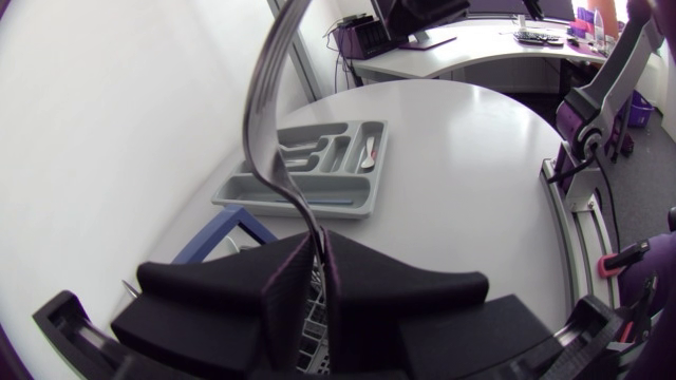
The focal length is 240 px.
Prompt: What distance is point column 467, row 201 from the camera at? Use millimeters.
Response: Approximately 338 mm.

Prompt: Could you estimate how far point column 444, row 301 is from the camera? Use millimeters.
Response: Approximately 38 mm.

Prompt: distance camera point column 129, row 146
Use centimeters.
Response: Approximately 49.2 cm.

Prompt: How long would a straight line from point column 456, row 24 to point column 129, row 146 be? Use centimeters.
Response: Approximately 220.1 cm.

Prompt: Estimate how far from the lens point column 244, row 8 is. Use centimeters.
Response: Approximately 84.5 cm.

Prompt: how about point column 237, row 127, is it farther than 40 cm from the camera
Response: Yes.

